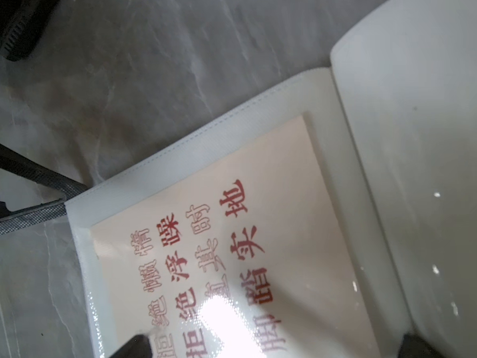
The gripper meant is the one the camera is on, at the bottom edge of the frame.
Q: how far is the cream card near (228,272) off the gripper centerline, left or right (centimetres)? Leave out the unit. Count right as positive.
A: -2.0
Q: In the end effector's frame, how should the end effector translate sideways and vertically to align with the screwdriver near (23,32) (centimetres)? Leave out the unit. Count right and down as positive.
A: -16.2, -9.9
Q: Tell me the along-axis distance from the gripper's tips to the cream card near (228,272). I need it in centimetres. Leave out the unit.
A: 2.2
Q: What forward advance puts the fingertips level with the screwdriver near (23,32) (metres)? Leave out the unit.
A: 0.132
